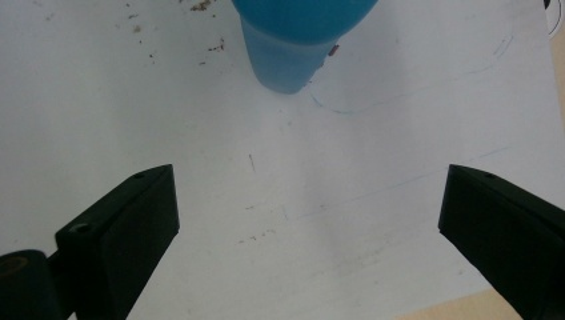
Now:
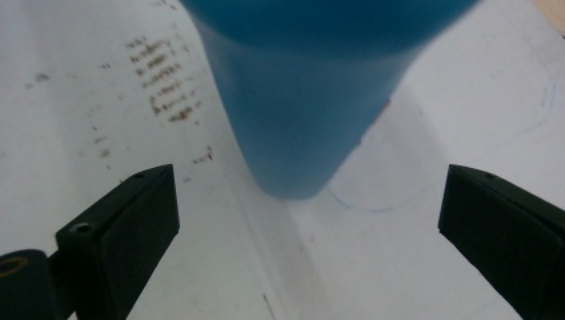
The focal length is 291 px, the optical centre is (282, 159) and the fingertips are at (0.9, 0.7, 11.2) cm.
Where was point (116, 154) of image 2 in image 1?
[146, 31]
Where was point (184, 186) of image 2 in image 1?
[199, 67]
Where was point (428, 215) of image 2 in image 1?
[384, 127]
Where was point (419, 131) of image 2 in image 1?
[391, 56]
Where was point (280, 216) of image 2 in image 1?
[269, 103]
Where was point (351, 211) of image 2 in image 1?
[322, 109]
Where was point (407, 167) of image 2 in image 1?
[373, 83]
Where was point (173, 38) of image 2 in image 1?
out of view
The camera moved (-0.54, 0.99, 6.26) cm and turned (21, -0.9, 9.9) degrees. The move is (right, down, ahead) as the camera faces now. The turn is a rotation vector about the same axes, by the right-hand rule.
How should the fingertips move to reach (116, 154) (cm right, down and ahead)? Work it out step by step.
In image 1: (146, 31)
Lens distortion: small
With the camera's turn undone = (146, 31) rotated by (-21, 0.9, -9.9) degrees = (151, 167)
Disparity in x = 151 - 116 = 35 px
Pixels from centre = 151 - 282 = -131 px
Depth = (focal length * move right - pixels from centre * move ahead) / disparity = (291 * (-0.54) - (-131) * 6.26) / 35 = (-157.14 - (-820.06)) / 35 = 662.92 / 35 = 18.9 cm
Right of the camera = (x - centre x) * depth / focal length = (116 - 282) * 18.9 / 291 = -10.8 cm
Down from the camera = (y - centre y) * depth / focal length = (154 - 159) * 18.9 / 291 = -0.3 cm
Offset = (right, down, depth) - fingertips = (-10.8, -0.3, 18.9) - (0.9, 0.7, 11.2) = (-11.7, -1.0, 7.7) cm
Would closing now pinch that exact spot? no
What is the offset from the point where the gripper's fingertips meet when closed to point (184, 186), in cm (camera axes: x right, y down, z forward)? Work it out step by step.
In image 1: (199, 67)
Lens distortion: small
With the camera's turn undone = (199, 67) rotated by (-21, 0.9, -9.9) degrees = (202, 191)
Disparity in x = 202 - 184 = 18 px
Pixels from centre = 202 - 282 = -80 px
Depth = (focal length * move right - pixels from centre * move ahead) / disparity = (291 * (-0.54) - (-80) * 6.26) / 18 = (-157.14 - (-500.8)) / 18 = 343.66 / 18 = 19.1 cm
Right of the camera = (x - centre x) * depth / focal length = (184 - 282) * 19.1 / 291 = -6.4 cm
Down from the camera = (y - centre y) * depth / focal length = (186 - 159) * 19.1 / 291 = 1.8 cm
Offset = (right, down, depth) - fingertips = (-6.4, 1.8, 19.1) - (0.9, 0.7, 11.2) = (-7.3, 1.1, 7.9) cm
Would closing now pinch that exact spot? no
